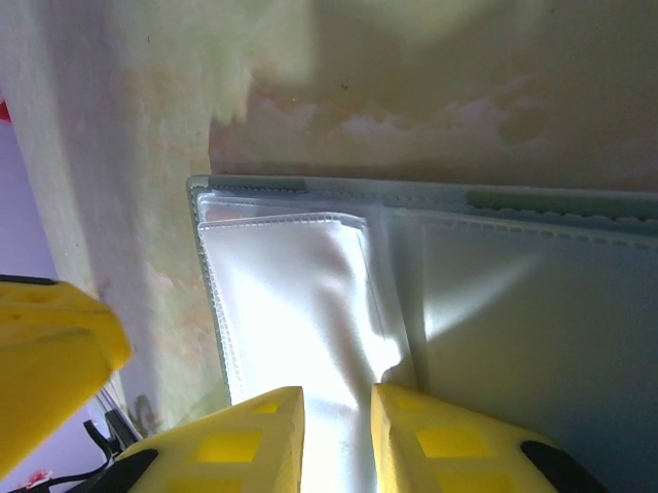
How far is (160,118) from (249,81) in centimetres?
6.4

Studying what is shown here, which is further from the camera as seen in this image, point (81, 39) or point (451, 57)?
point (81, 39)

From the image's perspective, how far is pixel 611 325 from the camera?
56 mm

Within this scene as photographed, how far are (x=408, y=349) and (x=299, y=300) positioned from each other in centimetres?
3.1

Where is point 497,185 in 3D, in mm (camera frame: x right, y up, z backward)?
(27, 10, -66)

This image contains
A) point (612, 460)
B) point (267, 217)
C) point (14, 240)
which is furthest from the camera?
point (14, 240)

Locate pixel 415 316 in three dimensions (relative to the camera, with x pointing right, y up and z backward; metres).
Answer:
(0.017, -0.014, -0.080)

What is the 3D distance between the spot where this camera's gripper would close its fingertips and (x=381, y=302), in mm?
28

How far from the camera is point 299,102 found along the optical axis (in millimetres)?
95

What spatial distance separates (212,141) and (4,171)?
53.8cm

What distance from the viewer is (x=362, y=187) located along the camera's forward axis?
85mm

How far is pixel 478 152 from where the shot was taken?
0.219 ft

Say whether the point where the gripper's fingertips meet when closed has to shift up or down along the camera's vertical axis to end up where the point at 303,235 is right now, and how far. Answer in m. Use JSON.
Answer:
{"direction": "up", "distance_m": 0.039}

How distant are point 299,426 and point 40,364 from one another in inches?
2.33

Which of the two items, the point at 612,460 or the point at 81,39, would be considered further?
the point at 81,39

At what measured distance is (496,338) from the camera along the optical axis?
0.225ft

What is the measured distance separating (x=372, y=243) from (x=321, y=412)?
56mm

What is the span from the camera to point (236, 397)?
167mm

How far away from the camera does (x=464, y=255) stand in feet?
0.226

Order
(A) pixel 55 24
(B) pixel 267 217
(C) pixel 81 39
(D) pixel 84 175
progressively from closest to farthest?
1. (B) pixel 267 217
2. (C) pixel 81 39
3. (A) pixel 55 24
4. (D) pixel 84 175

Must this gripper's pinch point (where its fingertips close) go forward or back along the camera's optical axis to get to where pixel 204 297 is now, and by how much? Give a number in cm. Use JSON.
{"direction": "forward", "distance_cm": 7.6}

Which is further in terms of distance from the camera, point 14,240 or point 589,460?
point 14,240

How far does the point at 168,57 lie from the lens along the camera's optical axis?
13.8cm

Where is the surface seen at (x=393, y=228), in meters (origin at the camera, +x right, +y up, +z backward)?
(0.012, 0.004, -0.079)

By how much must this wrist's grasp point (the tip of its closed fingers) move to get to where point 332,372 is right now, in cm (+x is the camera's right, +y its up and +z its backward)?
(-0.2, 0.5, -0.9)

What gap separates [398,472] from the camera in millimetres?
63

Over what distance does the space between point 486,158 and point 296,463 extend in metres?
0.067
